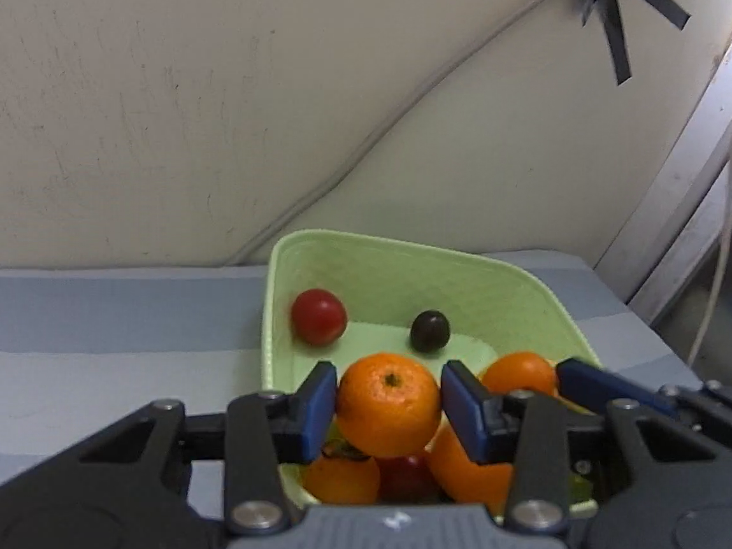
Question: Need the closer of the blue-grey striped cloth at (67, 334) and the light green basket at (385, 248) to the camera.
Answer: blue-grey striped cloth

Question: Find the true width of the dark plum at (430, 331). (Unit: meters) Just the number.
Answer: 0.024

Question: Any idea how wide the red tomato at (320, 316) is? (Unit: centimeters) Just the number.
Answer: 3.1

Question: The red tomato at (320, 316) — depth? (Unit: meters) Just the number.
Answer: 0.238

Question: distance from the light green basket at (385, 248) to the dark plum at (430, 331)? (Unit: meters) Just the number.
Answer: 0.053

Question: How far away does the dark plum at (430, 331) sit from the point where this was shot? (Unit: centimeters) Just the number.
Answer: 26.7

